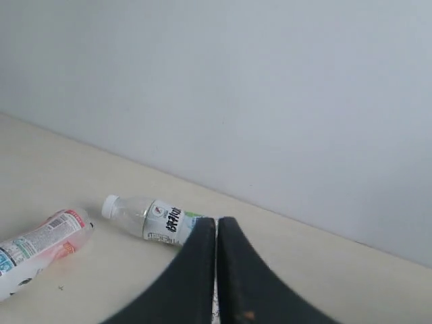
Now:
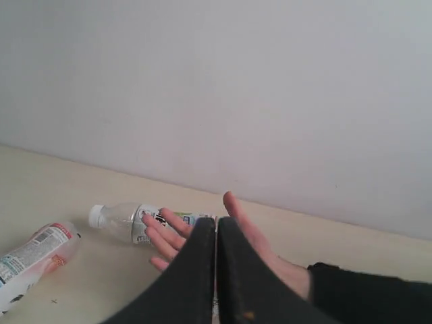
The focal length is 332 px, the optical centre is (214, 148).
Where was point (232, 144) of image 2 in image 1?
[251, 149]
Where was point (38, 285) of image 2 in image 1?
[47, 270]
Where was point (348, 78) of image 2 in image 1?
[380, 96]
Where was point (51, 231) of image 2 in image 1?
[65, 218]
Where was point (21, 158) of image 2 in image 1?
[42, 139]
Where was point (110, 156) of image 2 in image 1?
[128, 147]
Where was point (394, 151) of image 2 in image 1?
[419, 176]
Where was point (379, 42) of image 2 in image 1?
[416, 63]
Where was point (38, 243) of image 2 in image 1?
[52, 228]
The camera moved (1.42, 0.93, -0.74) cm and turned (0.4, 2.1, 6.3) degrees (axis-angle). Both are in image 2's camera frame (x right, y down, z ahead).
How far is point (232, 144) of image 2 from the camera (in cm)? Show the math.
Match in image 1: (251, 149)
Lens distortion: small
Corrected for the turn = (251, 149) rotated by (-0.4, -2.1, -6.3) degrees = (239, 148)
Shift in x = 239 - 232 = 7 px, too small to triangulate
Estimated depth ≈ 71.6 cm
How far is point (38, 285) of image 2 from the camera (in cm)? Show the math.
Match in image 1: (47, 270)
Lens distortion: small
Corrected for the turn = (47, 270) rotated by (-0.4, -2.1, -6.3) degrees = (46, 294)
Shift in y = 294 - 285 = 9 px, too small to triangulate
Estimated depth ≈ 47.9 cm
